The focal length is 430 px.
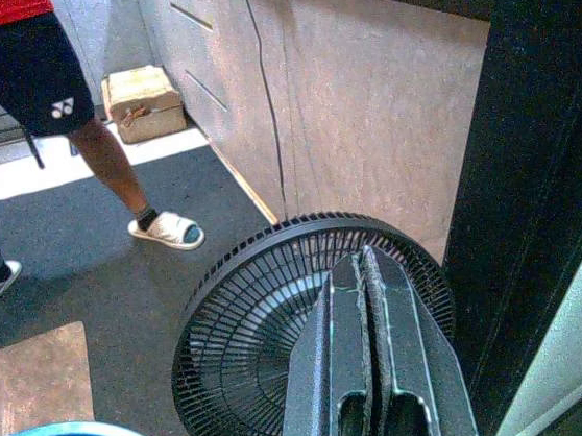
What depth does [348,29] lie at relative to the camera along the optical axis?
2.086ft

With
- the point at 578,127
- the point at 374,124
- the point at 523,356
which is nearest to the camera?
the point at 578,127

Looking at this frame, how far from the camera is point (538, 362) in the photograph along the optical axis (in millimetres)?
487

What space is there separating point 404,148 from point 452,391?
579 mm

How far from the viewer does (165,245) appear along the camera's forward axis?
53.88 inches

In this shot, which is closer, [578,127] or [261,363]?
[578,127]

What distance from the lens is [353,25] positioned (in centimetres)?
62.1

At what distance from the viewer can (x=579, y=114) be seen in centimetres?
31.2

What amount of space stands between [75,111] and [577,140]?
1069 mm

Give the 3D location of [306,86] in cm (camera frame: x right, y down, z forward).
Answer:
(3.0, -26.1, 83.9)

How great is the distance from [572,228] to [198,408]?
0.41 m

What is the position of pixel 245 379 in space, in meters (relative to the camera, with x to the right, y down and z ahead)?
(-0.050, 0.180, 0.482)

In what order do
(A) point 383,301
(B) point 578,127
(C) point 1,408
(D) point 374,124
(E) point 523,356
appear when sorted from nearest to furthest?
(A) point 383,301 < (B) point 578,127 < (E) point 523,356 < (D) point 374,124 < (C) point 1,408

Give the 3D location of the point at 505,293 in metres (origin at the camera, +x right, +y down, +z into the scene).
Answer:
(0.235, 0.083, 0.459)

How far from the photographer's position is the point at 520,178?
1.248 ft

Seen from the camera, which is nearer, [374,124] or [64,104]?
[374,124]

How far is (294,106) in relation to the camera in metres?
0.92

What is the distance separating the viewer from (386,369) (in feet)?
0.24

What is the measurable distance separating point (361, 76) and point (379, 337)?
24.64 inches

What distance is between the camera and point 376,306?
8.2cm

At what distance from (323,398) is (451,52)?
48.5cm

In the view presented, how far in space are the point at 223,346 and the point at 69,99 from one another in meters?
0.84

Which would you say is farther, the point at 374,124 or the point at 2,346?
the point at 2,346
